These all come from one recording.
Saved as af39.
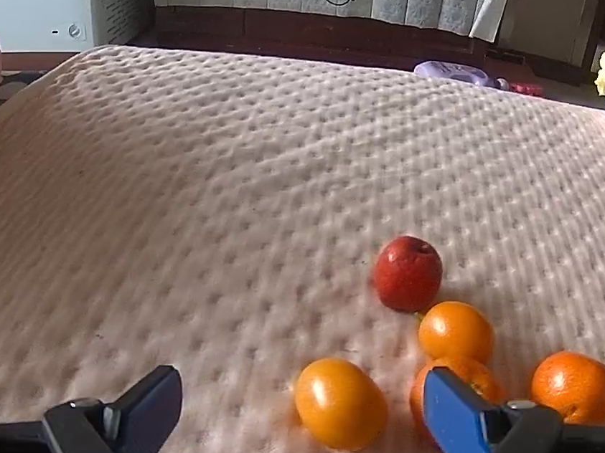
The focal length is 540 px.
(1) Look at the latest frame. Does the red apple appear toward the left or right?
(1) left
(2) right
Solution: 2
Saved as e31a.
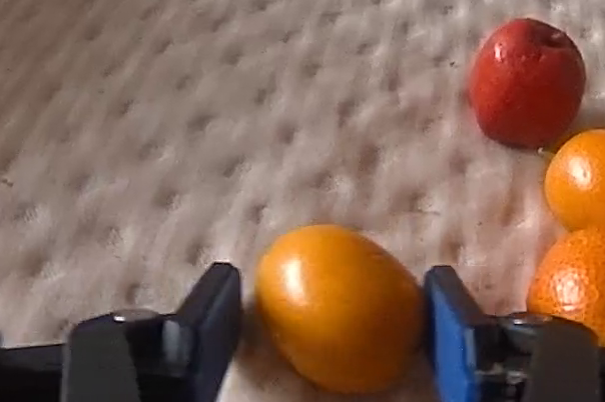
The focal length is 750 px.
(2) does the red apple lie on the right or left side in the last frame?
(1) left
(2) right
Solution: 2
